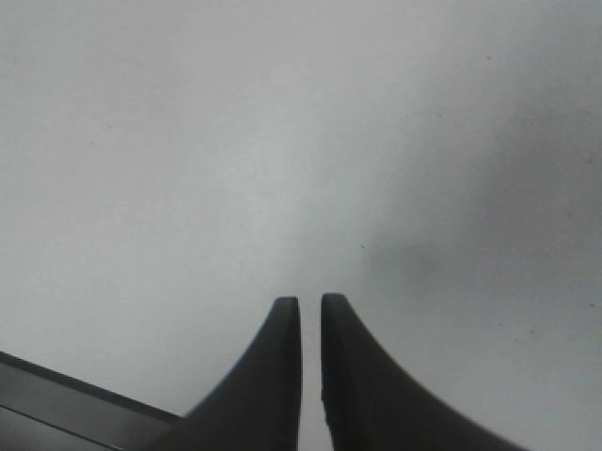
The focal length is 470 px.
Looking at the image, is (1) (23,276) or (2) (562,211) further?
(1) (23,276)

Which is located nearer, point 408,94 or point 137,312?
point 408,94

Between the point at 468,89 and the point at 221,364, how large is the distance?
15.7 centimetres

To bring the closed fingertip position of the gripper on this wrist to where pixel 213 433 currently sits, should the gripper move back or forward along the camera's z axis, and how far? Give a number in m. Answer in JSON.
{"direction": "back", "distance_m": 0.058}

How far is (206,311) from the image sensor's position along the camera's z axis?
0.693ft

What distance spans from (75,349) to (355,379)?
7.43 inches

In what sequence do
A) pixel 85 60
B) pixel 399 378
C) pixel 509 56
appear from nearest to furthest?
1. pixel 399 378
2. pixel 509 56
3. pixel 85 60

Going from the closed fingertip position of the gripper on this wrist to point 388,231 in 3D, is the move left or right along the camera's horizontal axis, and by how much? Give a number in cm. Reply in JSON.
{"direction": "right", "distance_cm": 3.6}

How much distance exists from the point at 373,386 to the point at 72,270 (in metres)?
0.18

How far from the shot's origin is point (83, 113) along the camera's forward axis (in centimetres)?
21.1

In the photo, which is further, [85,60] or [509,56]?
[85,60]

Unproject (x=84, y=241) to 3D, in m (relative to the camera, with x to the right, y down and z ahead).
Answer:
(-0.100, 0.015, 0.218)

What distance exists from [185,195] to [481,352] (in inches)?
5.52

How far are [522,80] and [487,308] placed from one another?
9.0 cm

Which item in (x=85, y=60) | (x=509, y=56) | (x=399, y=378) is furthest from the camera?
(x=85, y=60)

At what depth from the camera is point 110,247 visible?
216 mm

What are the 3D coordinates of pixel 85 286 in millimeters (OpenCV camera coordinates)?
(-100, 36, 220)

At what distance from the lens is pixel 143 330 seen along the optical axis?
21.8cm

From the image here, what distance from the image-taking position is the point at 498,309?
19.0 centimetres

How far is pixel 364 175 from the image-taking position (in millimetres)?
191

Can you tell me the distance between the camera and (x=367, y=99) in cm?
18.8

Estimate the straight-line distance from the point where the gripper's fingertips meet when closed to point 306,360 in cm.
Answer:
9.4

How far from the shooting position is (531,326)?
0.19m

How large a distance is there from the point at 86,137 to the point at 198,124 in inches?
2.10

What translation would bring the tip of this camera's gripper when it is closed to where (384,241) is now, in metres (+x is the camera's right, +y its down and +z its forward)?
(0.034, -0.018, 0.073)

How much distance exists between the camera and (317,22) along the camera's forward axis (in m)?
0.19

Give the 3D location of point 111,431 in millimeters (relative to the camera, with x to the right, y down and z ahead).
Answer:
(-89, 105, 222)
